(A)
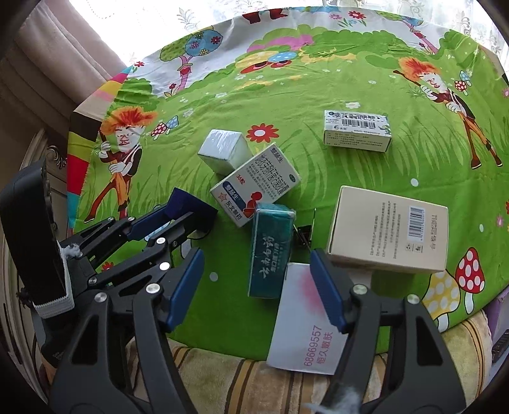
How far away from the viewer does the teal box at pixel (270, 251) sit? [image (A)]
133mm
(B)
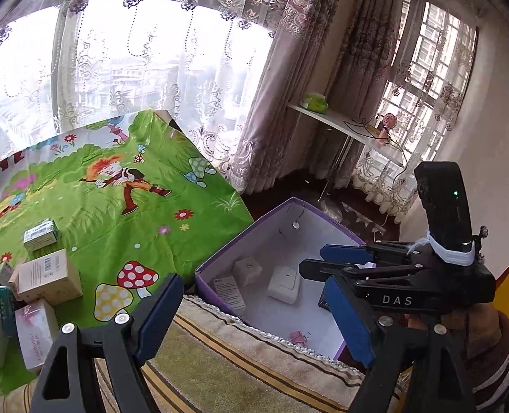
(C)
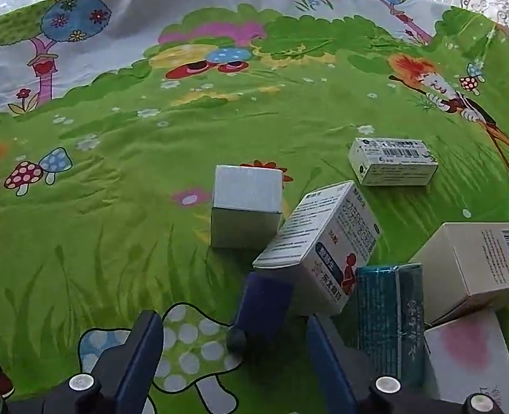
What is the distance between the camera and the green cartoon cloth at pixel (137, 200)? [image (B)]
379mm
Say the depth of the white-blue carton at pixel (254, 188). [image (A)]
160mm
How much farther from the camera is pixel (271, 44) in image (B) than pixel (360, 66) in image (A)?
588mm
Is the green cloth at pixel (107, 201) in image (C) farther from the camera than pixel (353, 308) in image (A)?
Yes
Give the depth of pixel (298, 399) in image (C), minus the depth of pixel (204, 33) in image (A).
-191mm
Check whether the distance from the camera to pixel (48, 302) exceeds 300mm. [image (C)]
No
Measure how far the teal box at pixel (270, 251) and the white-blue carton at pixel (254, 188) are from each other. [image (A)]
54mm
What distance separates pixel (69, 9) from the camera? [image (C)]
364mm
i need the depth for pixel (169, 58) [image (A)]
380mm
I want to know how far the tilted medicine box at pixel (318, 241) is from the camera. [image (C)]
167mm
